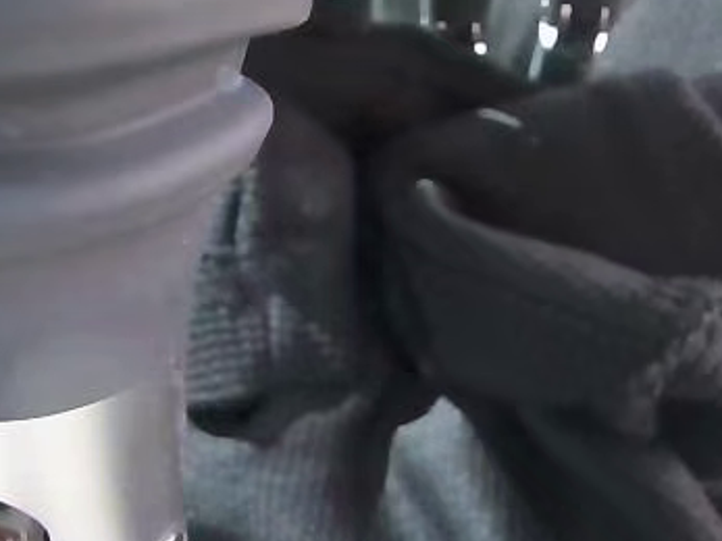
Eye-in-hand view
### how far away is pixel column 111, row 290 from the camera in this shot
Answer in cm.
5.4

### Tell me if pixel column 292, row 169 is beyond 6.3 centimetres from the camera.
Yep.

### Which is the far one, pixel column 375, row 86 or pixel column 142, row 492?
pixel column 375, row 86

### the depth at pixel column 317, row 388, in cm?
10.1

